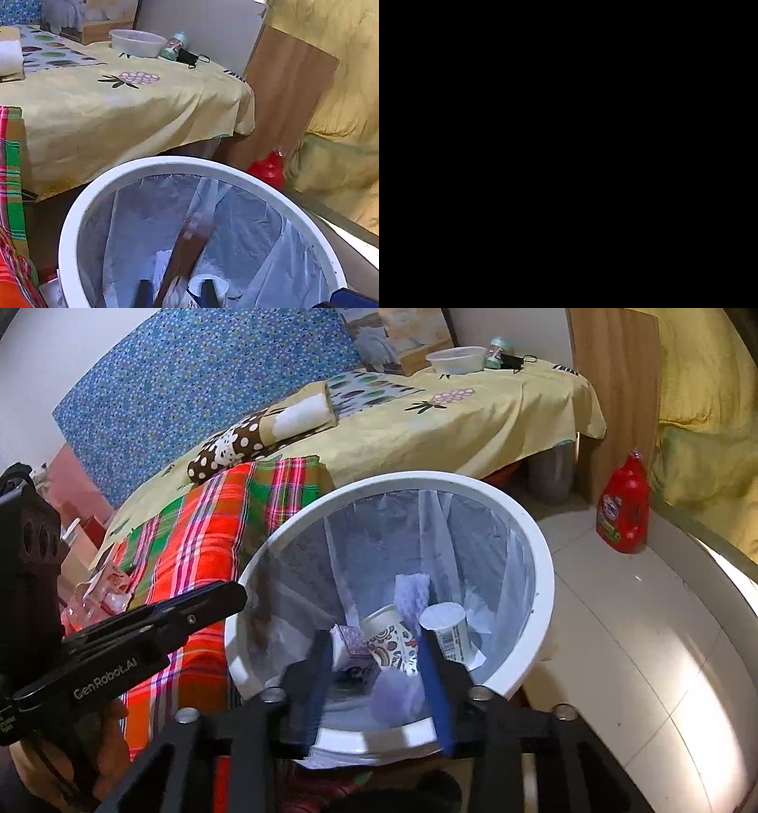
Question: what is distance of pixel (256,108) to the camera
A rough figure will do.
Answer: approx. 92 cm

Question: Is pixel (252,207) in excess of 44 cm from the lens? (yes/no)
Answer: no

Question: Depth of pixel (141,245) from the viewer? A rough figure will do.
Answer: approx. 25 cm

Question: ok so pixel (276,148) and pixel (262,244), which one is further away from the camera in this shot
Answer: pixel (276,148)

